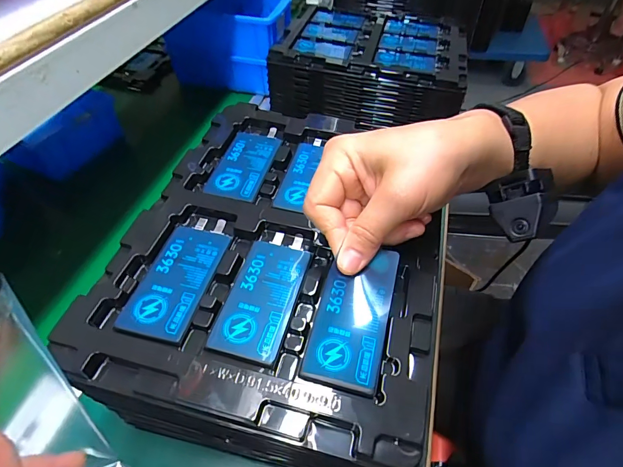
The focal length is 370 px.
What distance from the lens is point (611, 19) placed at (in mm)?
2083

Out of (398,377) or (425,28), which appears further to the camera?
(425,28)

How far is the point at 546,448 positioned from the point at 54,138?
1.912 ft

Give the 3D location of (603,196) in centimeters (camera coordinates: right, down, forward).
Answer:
(20.4, -2.6, 25.1)

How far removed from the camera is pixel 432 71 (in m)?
0.50

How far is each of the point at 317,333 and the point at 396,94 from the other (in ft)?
1.31

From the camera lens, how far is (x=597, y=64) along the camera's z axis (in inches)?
81.62

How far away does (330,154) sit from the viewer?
0.23 metres

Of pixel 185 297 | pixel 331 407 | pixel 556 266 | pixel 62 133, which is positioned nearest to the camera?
pixel 331 407

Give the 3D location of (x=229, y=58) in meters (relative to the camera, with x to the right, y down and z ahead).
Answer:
(-0.131, -0.280, 0.596)

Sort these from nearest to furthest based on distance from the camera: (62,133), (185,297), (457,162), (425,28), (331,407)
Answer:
(331,407), (457,162), (185,297), (62,133), (425,28)

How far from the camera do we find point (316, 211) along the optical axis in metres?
0.23

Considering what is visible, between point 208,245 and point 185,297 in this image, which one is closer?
point 185,297

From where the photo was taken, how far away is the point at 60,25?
28.3 centimetres

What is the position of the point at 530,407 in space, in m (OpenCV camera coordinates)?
(0.143, 0.114, 0.233)

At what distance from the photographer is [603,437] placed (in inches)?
7.38

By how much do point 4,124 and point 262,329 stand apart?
0.741 feet

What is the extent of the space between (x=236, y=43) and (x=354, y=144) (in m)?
0.45

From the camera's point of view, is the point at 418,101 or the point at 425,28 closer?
the point at 418,101

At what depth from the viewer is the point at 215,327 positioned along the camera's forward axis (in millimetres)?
225

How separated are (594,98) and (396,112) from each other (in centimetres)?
26.2

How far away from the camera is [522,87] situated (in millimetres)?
2082

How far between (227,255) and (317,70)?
14.16 inches
